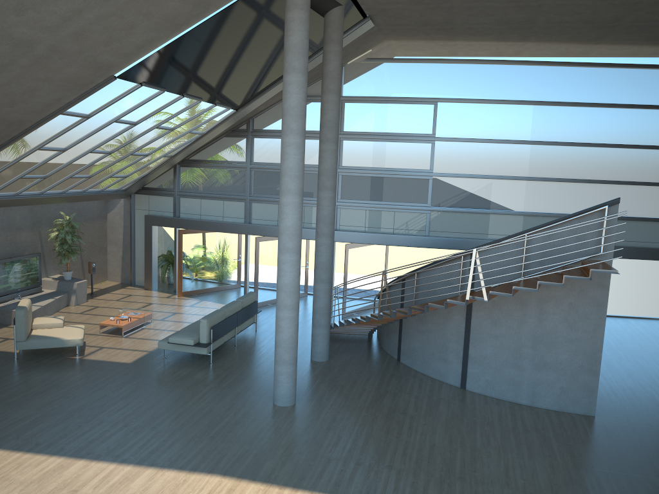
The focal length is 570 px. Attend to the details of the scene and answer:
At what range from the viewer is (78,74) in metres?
8.78

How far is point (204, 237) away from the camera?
1699 centimetres

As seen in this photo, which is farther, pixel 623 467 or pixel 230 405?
pixel 230 405

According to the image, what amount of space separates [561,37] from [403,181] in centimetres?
491

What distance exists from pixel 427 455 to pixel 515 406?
2571 millimetres

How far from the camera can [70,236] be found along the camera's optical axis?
15.3m

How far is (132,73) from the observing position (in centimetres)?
945

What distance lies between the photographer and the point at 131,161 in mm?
14376

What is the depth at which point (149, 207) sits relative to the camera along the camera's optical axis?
1732 centimetres

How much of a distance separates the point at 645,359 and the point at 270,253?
9.53 metres

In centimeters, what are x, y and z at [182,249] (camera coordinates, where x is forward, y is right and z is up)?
(1646, -424, -8)

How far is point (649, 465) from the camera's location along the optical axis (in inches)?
313

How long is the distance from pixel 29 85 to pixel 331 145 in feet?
17.0

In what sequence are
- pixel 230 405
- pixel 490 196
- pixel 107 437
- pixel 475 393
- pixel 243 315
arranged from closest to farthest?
pixel 107 437 < pixel 230 405 < pixel 475 393 < pixel 243 315 < pixel 490 196

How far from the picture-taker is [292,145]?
28.8 feet

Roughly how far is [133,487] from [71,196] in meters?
9.79

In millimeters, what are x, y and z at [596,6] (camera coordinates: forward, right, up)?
(10712, 5007, 4512)

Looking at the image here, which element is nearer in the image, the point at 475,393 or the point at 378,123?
the point at 475,393

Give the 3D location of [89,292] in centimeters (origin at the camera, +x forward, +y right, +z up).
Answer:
(1671, -702, -133)

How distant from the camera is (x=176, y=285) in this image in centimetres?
1712

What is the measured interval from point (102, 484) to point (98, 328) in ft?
22.6

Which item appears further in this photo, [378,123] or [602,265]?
[378,123]

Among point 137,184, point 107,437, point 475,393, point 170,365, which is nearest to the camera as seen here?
point 107,437
